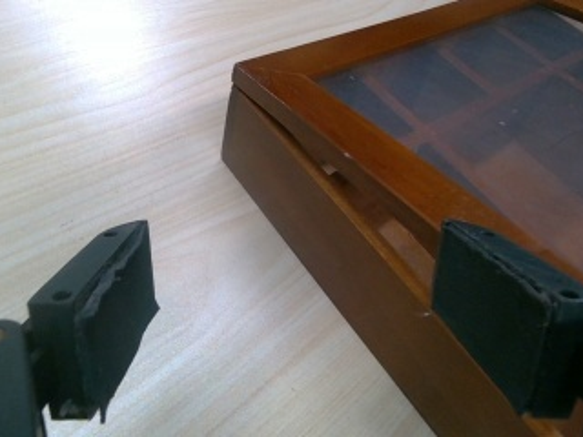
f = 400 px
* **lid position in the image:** (379,155)
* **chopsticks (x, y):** no chopsticks visible
